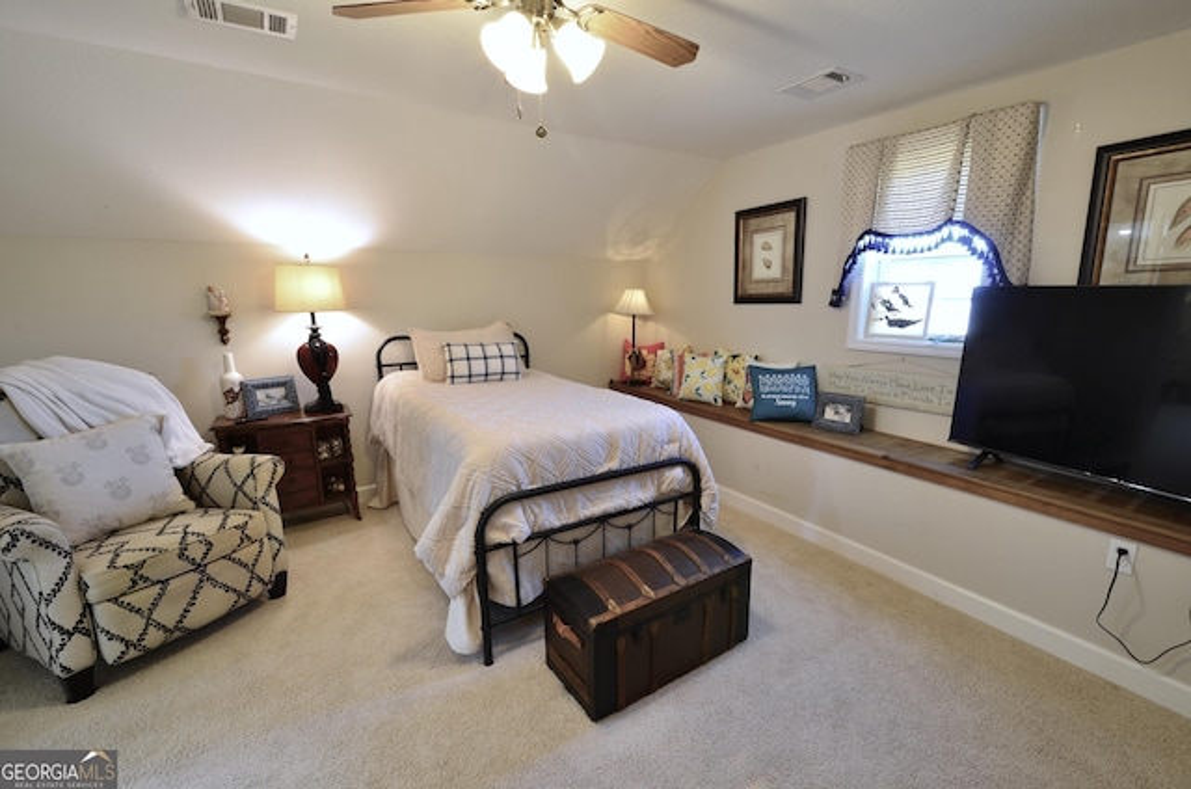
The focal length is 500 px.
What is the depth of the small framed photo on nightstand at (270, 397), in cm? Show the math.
Endpoints: (242, 401), (297, 391)
Actual size: about 33.0 cm
Apparent size = sqrt((297 - 242)^2 + (401 - 391)^2) = 56 px
Depth = focal length * actual size / apparent size = 500 * 33.0 / 56 = 294.6 cm
